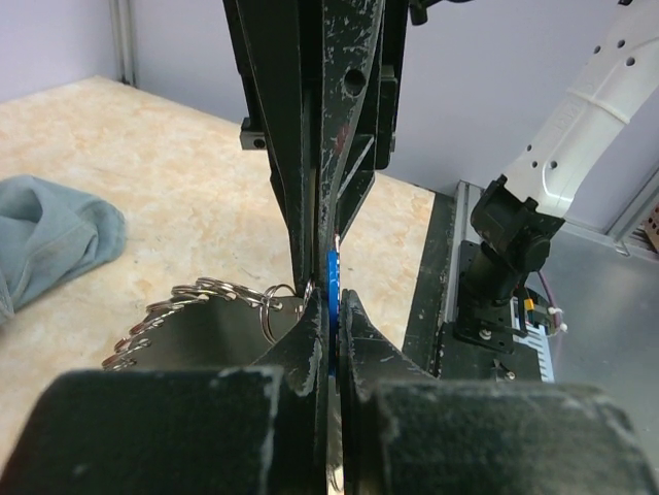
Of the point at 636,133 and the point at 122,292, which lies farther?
the point at 636,133

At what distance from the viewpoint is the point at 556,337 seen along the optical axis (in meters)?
0.50

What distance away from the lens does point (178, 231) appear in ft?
1.63

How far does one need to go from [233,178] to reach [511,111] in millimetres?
482

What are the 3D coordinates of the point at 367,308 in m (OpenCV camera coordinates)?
(0.037, 0.070, 0.466)

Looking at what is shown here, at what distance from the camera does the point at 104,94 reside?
0.74m

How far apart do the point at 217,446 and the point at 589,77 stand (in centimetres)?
45.1

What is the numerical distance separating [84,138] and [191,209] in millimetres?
238

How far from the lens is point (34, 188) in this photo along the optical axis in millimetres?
393

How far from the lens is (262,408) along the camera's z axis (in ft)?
0.11

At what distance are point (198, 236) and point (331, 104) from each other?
1.290 feet

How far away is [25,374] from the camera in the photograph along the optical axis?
1.058 ft

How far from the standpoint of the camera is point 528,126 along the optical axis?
0.69m

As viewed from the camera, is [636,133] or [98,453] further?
[636,133]

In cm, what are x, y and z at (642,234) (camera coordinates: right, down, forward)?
(58.4, -2.6, 75.5)

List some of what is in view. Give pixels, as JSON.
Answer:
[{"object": "blue key", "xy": [333, 270]}]

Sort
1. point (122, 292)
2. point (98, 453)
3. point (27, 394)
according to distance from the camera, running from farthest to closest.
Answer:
point (122, 292) > point (27, 394) > point (98, 453)

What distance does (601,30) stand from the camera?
0.59 metres
